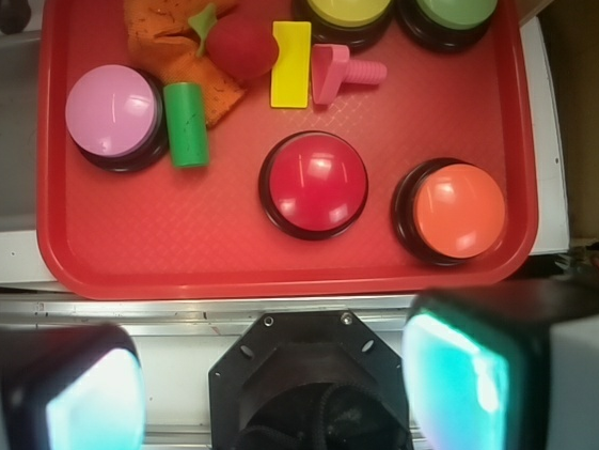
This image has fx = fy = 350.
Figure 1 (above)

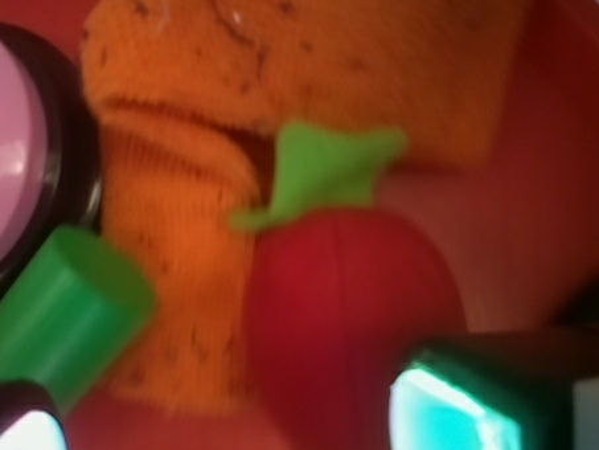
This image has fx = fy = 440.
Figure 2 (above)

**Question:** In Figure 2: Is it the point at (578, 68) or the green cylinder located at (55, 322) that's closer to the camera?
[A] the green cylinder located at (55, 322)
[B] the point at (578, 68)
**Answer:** [A] the green cylinder located at (55, 322)

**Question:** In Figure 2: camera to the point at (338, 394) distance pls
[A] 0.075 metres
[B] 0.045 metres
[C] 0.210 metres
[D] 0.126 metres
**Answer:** [A] 0.075 metres

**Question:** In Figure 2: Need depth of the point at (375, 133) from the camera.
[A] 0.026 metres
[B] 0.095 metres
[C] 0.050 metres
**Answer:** [B] 0.095 metres

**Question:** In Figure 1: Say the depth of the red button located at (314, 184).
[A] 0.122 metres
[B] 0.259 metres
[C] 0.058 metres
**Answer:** [B] 0.259 metres

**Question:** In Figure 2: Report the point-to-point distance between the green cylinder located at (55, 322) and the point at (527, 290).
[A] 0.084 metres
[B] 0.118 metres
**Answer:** [B] 0.118 metres

